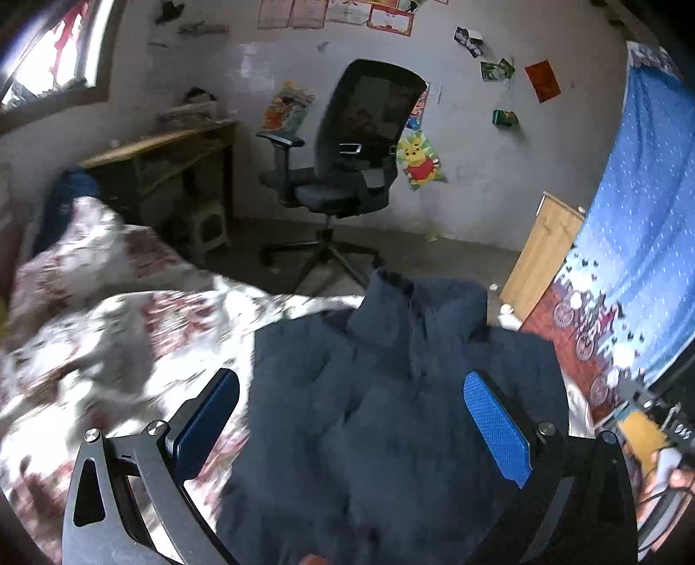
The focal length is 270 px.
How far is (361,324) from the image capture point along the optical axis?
1.344 ft

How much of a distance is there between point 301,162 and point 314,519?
5.665 ft

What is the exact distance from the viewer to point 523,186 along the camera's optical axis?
1.667 metres

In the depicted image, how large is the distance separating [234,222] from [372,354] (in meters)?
1.669

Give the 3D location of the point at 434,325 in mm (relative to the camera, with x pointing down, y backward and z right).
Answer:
(54, -421, 144)

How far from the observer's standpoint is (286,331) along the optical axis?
0.359 m

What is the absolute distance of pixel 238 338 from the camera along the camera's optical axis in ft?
1.287

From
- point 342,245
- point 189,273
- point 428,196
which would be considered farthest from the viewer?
point 428,196

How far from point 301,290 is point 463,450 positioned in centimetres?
104.8

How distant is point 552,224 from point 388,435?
1302 mm

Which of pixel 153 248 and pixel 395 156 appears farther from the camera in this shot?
pixel 395 156

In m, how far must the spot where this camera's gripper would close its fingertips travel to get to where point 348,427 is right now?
0.174

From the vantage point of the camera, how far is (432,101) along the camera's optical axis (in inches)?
51.48

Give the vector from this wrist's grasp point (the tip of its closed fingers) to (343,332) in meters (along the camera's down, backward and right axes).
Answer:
(0.021, -0.244, -0.005)

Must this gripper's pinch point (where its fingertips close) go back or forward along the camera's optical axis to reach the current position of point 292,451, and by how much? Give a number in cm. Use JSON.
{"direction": "forward", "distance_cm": 10.4}

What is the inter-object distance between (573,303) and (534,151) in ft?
4.894

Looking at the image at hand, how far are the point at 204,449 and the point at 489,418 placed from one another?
0.338 ft

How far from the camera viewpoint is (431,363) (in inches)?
14.44

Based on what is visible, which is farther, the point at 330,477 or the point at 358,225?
the point at 358,225

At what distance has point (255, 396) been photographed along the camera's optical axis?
0.283m

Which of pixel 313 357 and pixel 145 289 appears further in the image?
pixel 145 289

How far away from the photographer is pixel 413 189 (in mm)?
1705

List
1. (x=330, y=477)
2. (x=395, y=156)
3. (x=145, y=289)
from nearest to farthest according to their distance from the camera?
1. (x=330, y=477)
2. (x=145, y=289)
3. (x=395, y=156)

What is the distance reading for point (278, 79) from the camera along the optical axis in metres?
1.167

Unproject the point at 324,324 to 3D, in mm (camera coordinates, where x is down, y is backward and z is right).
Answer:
(44, -375, -33)

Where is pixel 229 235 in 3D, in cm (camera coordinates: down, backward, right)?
(-36.4, -153.8, -74.5)

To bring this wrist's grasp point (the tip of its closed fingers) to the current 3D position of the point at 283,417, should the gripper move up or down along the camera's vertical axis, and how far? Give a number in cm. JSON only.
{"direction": "down", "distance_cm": 9.7}
